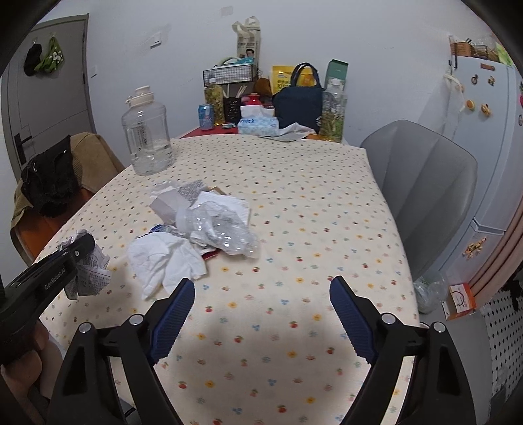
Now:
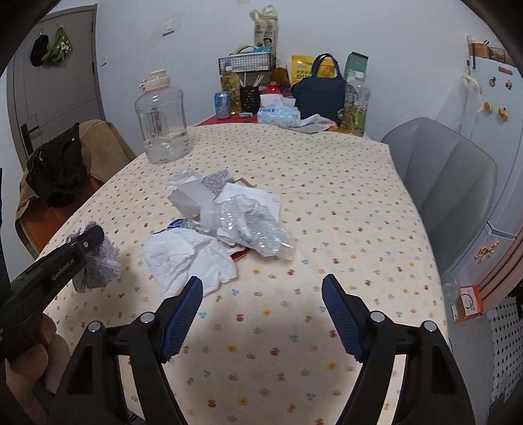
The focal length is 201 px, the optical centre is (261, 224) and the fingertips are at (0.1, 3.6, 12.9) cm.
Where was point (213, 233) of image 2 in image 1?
[187, 236]
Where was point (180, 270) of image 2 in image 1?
[158, 267]
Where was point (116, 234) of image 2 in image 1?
[105, 240]
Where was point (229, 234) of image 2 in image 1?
[200, 236]
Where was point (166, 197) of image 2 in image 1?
[148, 206]
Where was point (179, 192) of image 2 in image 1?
[159, 201]
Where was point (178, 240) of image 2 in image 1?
[156, 241]
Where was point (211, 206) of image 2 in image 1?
[185, 212]
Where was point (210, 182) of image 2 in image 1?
[185, 191]
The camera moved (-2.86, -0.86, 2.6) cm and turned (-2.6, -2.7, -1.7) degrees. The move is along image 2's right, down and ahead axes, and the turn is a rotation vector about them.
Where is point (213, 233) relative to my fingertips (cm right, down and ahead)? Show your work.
Match in image 1: (187, 236)
Lens distortion: too large to triangulate
Estimated depth ≈ 22.2 cm
Right of the camera = (x - centre x) × depth / focal length = (213 - 261) × 22.2 / 201 = -5.3 cm
Down from the camera = (y - centre y) × depth / focal length = (233 - 224) × 22.2 / 201 = 1.0 cm
Offset = (right, down, depth) - fingertips = (-5.3, 1.0, 22.2) - (0.1, 3.6, 12.9) = (-5.4, -2.6, 9.3) cm
Between the fingers? no
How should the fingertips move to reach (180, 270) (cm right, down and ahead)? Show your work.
Match in image 1: (158, 267)
Lens distortion: too large to triangulate
Estimated depth ≈ 18.3 cm
Right of the camera ≈ -8.0 cm
Down from the camera ≈ 4.5 cm
Offset = (right, down, depth) - fingertips = (-8.0, 4.5, 18.3) - (0.1, 3.6, 12.9) = (-8.1, 0.9, 5.4) cm
Between the fingers? no
